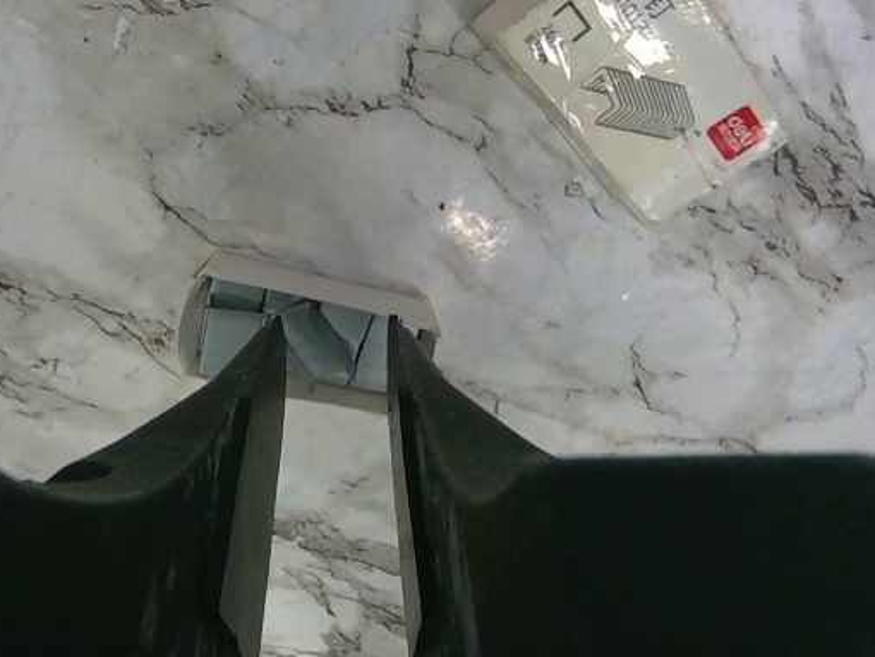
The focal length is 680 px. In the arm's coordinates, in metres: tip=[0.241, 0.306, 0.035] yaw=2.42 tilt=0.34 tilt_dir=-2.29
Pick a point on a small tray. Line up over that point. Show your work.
Small tray: pixel (307, 280)
Spot straight below the gripper: (337, 314)
Error right in the image ≈ -0.007 m
Error up in the image ≈ 0.005 m
Image right, in the arm's axes = (cos(yaw), sin(yaw)) = (cos(2.42), sin(2.42)) = (-0.751, 0.661)
Image up, in the arm's axes = (-sin(yaw), cos(yaw)) = (-0.661, -0.751)
Move = error right * image right + error up * image up = -0.007 * (-0.751, 0.661) + 0.005 * (-0.661, -0.751) = (0.002, -0.008) m
Target = tip + move = (0.241, 0.306) + (0.002, -0.008) = (0.243, 0.298) m
Distance to move = sqrt(0.002^2 + (-0.008)^2) = 0.008 m
Lined up already (within 0.02 m)? 0.008 < 0.02, so yes
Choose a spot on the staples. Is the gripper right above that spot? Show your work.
Staples: pixel (230, 333)
Spot straight below the gripper: (337, 314)
Error right in the image ≈ -0.026 m
Error up in the image ≈ -0.005 m
Image right, in the arm's axes = (cos(yaw), sin(yaw)) = (cos(2.42), sin(2.42)) = (-0.751, 0.661)
Image up, in the arm's axes = (-sin(yaw), cos(yaw)) = (-0.661, -0.751)
Move = error right * image right + error up * image up = -0.026 * (-0.751, 0.661) + (-0.005) * (-0.661, -0.751) = (0.023, -0.013) m
Target = tip + move = (0.241, 0.306) + (0.023, -0.013) = (0.264, 0.293) m
Distance to move = sqrt(0.023^2 + (-0.013)^2) = 0.026 m
Lined up (within 0.02 m)? 0.026 >= 0.02, so no
